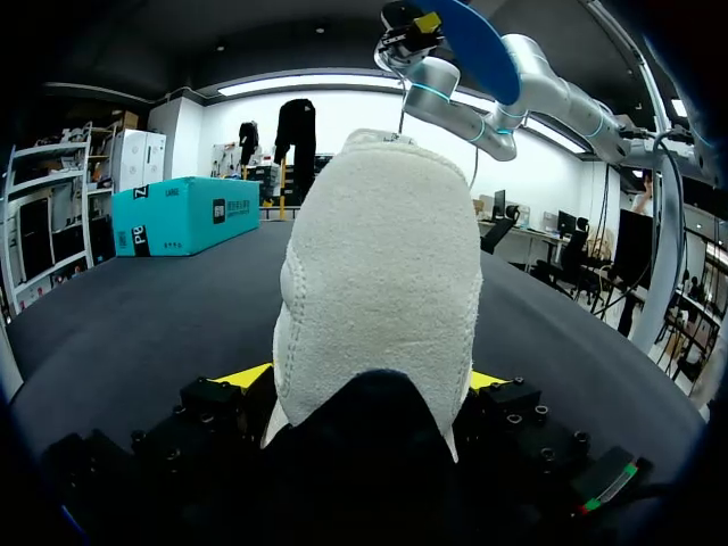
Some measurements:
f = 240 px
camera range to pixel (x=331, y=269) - 0.062 meters
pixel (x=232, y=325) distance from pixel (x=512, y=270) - 0.499 meters
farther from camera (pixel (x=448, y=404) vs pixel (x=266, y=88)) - pixel (x=266, y=88)
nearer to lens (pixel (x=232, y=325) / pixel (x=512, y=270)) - pixel (x=232, y=325)
